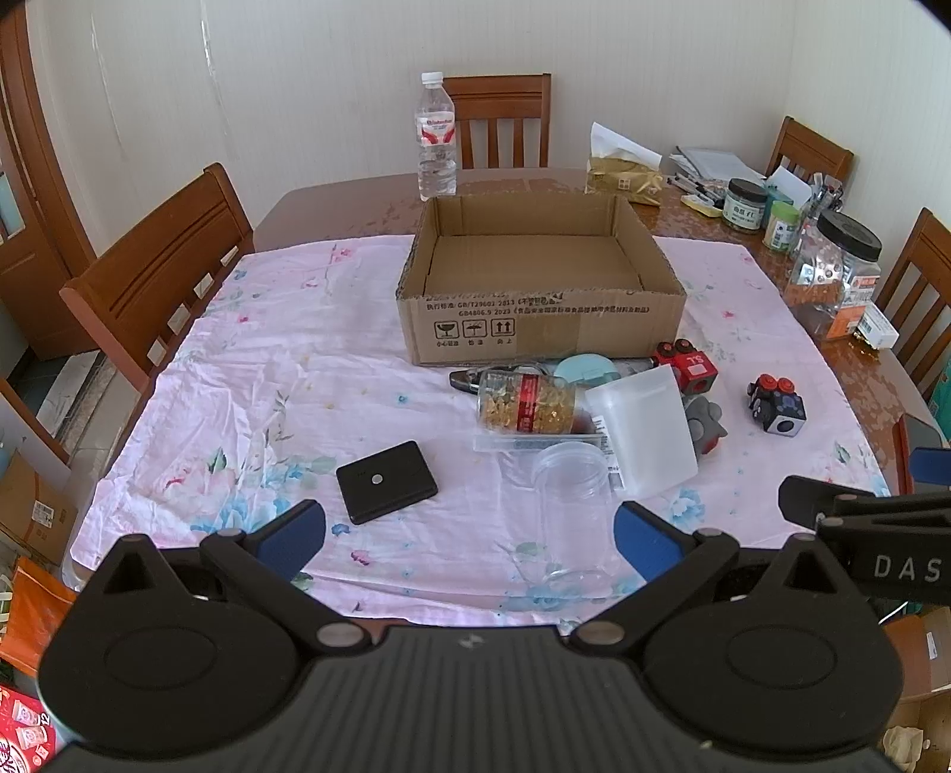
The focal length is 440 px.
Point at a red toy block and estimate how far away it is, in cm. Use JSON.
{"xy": [690, 369], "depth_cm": 34.9}
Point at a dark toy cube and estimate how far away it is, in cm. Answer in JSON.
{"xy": [776, 408], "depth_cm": 31.6}
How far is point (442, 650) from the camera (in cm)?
5.6
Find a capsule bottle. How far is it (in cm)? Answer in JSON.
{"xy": [526, 402], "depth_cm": 31.8}
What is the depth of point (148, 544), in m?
0.074
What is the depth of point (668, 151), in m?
1.269
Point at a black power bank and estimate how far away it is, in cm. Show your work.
Pixel: (387, 482)
Edge pixels: (343, 499), (428, 465)
Apparent size = sqrt((428 - 343)^2 + (499 - 465)^2) = 92 px
Physical size: about 6.8 cm
Depth = focal length * physical size / apparent size = 440 * 6.8 / 92 = 32.5 cm
